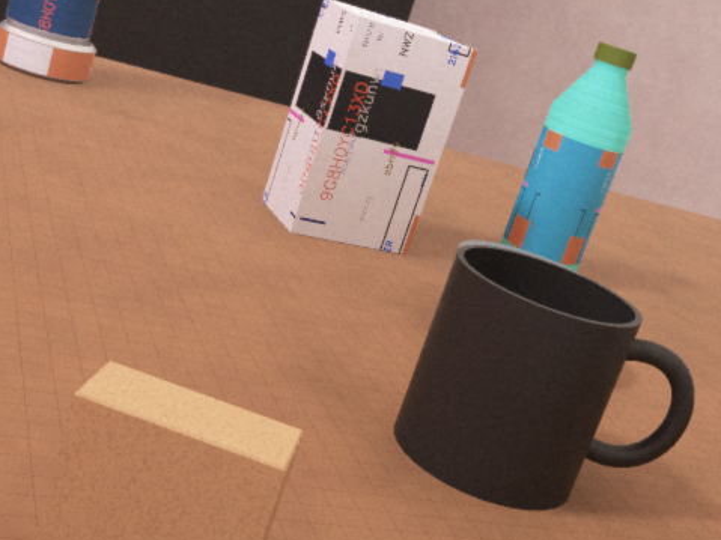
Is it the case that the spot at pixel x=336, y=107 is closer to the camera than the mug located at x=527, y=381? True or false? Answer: false
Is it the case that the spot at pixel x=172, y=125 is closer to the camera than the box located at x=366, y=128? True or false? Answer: false
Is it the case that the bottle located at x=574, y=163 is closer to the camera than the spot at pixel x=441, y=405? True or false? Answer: false
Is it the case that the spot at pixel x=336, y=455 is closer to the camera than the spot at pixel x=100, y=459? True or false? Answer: false
